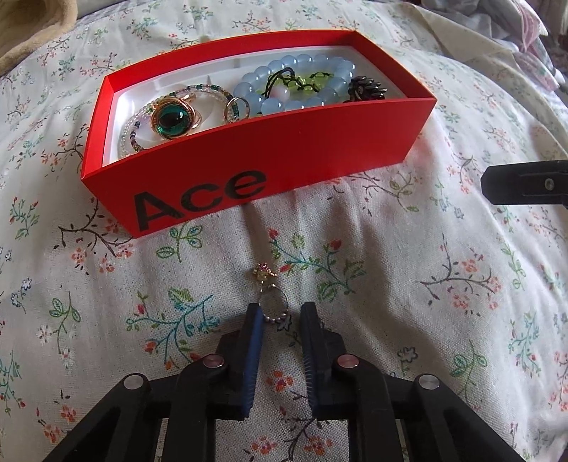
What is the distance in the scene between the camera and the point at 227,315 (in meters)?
0.116

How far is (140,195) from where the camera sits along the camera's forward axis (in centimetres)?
10.5

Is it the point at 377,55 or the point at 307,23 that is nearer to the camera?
the point at 377,55

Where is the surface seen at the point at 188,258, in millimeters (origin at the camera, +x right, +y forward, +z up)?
(-49, 127, -10)

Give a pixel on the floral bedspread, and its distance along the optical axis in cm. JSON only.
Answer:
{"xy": [408, 284], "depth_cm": 12.2}

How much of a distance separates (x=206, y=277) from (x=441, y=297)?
4.79 inches

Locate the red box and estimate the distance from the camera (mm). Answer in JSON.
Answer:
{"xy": [227, 156], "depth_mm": 106}

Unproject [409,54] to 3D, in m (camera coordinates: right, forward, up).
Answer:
(0.170, 0.260, 0.251)

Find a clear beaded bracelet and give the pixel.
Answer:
[133, 136]

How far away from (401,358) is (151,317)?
122mm

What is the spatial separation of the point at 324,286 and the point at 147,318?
8.9cm

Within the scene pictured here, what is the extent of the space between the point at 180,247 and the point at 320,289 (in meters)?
0.075

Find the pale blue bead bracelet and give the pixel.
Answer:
(284,81)

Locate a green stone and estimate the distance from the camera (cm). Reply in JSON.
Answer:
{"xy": [172, 118], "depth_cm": 10.7}

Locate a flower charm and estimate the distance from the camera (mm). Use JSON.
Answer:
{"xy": [272, 297], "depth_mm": 123}

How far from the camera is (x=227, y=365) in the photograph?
74 millimetres

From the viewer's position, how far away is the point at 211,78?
14.0cm

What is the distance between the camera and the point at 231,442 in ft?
0.282

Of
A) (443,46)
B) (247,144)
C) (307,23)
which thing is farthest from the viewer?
(443,46)

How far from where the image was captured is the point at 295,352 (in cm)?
11.2

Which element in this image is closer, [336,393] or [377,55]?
[336,393]

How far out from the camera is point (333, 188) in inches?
5.73

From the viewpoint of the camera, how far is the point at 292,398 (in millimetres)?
100
